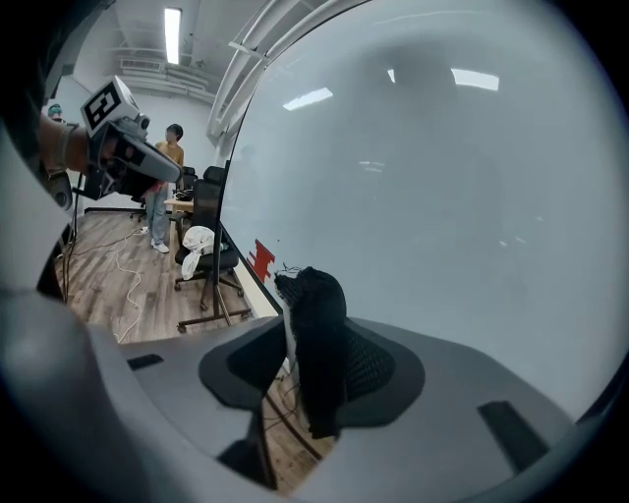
- please estimate depth for the surface at (275, 190)
Reply in plain English.
- From where the picture was taken, the surface at (275, 190) is about 30.4 centimeters away.
- please estimate depth for the surface at (387, 217)
Reply in plain English.
- From where the picture was taken, the surface at (387, 217) is about 14.8 centimeters away.
- please estimate depth for the surface at (383, 331)
Reply in plain English.
- From where the picture was taken, the surface at (383, 331) is about 6.9 centimeters away.
- please estimate depth for the surface at (419, 164)
Reply in plain English.
- From where the picture was taken, the surface at (419, 164) is about 12.1 centimeters away.
- please estimate depth for the surface at (290, 173)
Reply in plain English.
- From where the picture was taken, the surface at (290, 173) is about 26.8 centimeters away.
- please estimate depth for the surface at (379, 182)
Reply in plain English.
- From where the picture was taken, the surface at (379, 182) is about 15.2 centimeters away.
